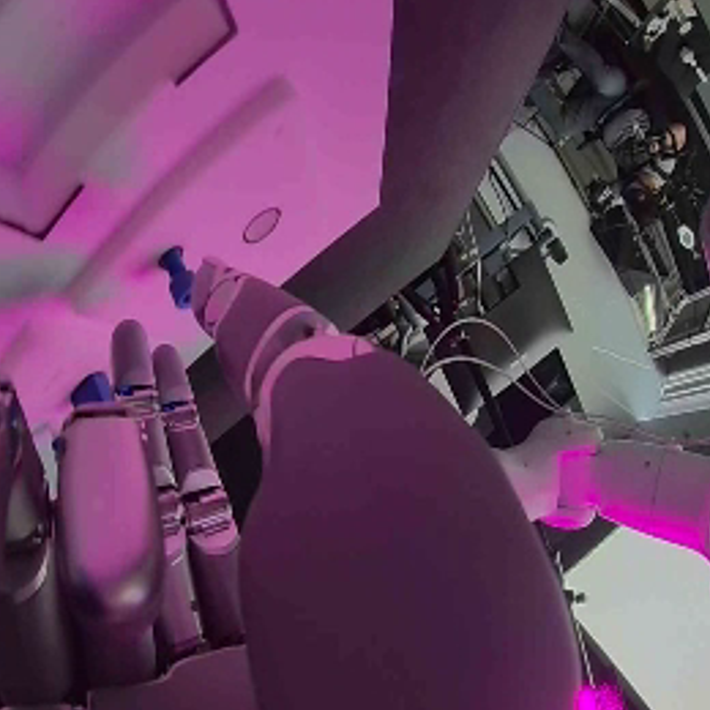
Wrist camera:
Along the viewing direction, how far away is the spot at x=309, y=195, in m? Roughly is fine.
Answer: 0.20 m
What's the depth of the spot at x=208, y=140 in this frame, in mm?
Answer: 119 mm
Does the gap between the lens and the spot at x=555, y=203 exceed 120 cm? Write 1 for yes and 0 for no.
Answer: 1
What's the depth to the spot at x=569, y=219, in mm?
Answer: 2806 mm
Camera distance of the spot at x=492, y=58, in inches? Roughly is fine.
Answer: 8 in
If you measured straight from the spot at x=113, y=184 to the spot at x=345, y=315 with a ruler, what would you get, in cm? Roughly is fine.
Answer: 45 cm
